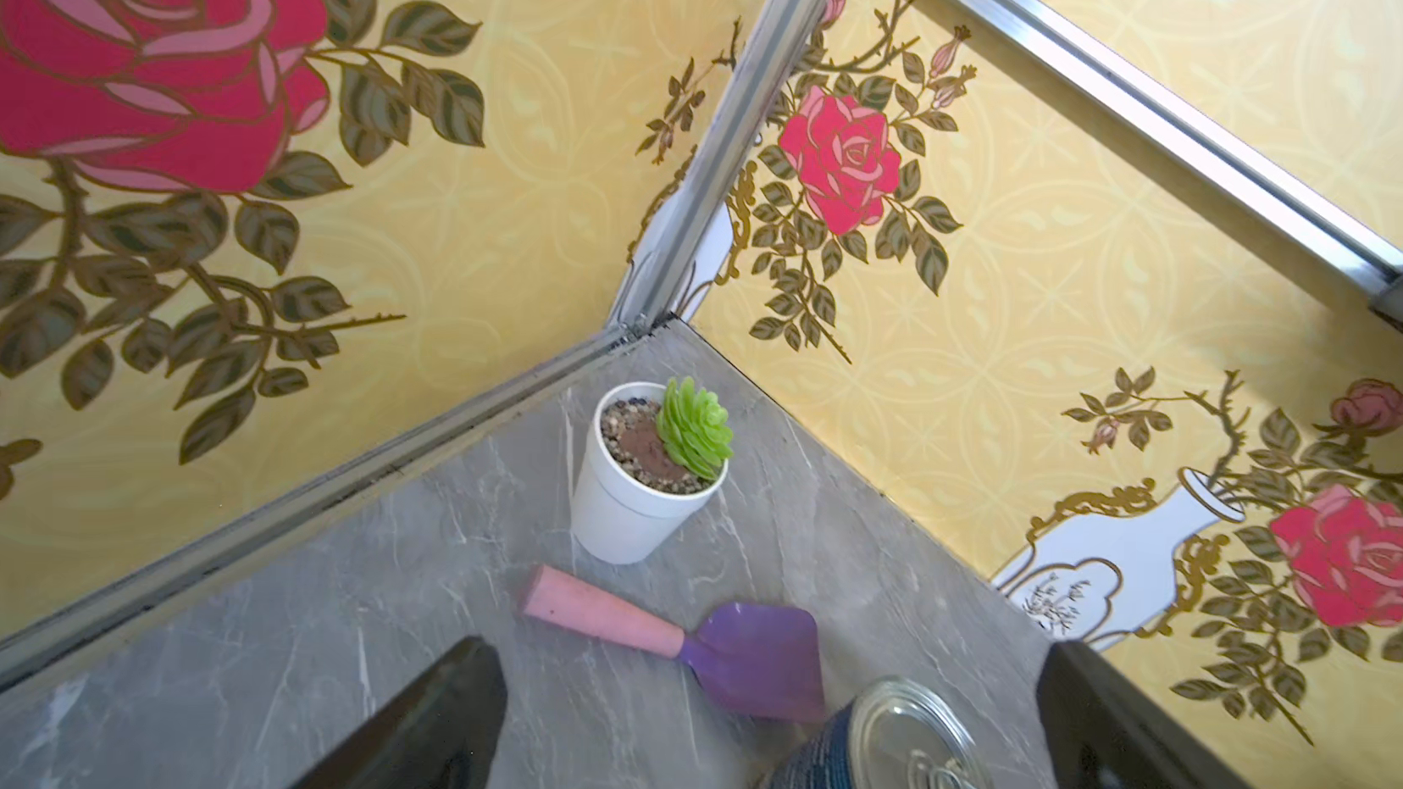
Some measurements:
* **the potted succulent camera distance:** 35.3 centimeters
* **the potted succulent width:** 8.9 centimeters
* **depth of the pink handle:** 31.9 centimeters
